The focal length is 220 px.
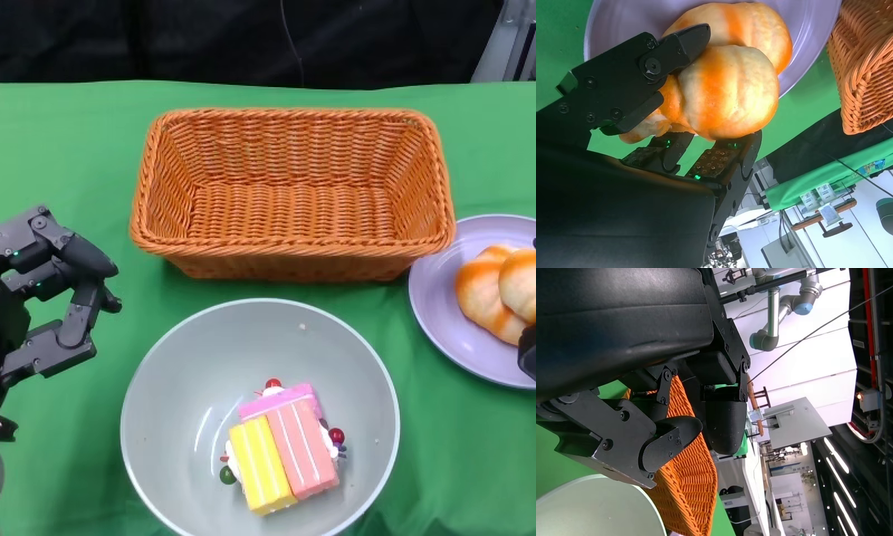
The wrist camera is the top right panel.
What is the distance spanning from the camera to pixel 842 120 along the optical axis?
0.707 ft

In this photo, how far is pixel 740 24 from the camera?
117mm

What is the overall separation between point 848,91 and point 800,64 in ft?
0.216

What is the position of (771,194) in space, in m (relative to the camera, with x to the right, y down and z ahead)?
(0.185, 0.206, 0.739)

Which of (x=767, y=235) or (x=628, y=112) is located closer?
(x=628, y=112)

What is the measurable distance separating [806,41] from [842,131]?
0.569 m

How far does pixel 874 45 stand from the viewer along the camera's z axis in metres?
0.127

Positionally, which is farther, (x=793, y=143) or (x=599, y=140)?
(x=793, y=143)

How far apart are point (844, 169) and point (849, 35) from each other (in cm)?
60.9

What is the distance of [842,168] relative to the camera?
65.9 centimetres

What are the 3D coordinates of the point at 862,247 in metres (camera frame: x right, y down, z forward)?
(1.062, 0.827, 1.564)

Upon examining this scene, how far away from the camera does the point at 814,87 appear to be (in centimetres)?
30.3

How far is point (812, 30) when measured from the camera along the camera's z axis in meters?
0.183

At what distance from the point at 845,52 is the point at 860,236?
191.3 cm

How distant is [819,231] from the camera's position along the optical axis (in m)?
1.691

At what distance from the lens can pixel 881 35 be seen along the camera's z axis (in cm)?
12.8

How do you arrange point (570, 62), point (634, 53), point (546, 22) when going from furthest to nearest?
1. point (570, 62)
2. point (546, 22)
3. point (634, 53)

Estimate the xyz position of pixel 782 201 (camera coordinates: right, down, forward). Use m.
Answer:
(0.217, 0.229, 0.724)

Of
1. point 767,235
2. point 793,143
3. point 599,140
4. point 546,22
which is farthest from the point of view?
point 767,235

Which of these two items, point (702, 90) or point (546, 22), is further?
point (546, 22)

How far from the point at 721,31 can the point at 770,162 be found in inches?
27.91

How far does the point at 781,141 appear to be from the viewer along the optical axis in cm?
44.0

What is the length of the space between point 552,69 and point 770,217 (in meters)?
1.397
